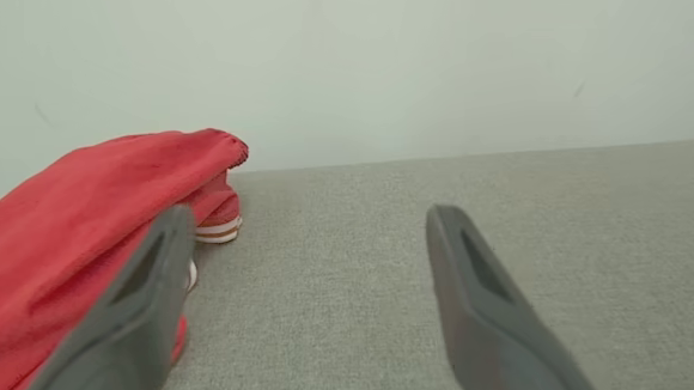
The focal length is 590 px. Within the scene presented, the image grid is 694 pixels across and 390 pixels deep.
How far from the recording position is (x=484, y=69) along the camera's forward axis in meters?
0.640

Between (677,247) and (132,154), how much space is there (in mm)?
317

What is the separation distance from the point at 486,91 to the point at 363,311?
1.335 feet

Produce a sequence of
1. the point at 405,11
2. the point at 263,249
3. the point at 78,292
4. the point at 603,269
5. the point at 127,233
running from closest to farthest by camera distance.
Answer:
1. the point at 78,292
2. the point at 127,233
3. the point at 603,269
4. the point at 263,249
5. the point at 405,11

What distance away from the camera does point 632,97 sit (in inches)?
25.85

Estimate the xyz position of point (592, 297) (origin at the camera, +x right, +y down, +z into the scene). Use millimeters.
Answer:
(127, 53, 308)

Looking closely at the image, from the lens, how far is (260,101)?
2.136ft

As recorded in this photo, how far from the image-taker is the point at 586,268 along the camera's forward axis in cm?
32.9

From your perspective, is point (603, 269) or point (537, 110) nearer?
point (603, 269)

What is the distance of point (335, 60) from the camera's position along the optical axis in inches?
24.89

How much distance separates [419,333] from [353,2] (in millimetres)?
414

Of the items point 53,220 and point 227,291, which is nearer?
point 53,220

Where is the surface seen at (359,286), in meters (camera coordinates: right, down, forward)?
(0.007, 0.053, 0.334)

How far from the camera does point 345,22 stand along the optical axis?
0.616 metres

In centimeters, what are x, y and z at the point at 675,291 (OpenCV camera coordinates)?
(16.9, 5.0, 30.8)

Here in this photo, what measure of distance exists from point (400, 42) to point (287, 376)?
0.437 m

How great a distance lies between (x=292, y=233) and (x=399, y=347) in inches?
5.43

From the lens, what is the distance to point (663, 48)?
2.075 feet

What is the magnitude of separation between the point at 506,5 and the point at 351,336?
17.40 inches

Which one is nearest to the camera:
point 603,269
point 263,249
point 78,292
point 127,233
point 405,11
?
point 78,292

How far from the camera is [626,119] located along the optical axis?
26.27 inches

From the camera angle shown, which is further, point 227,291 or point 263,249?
point 263,249

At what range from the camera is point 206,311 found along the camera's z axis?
0.329 metres
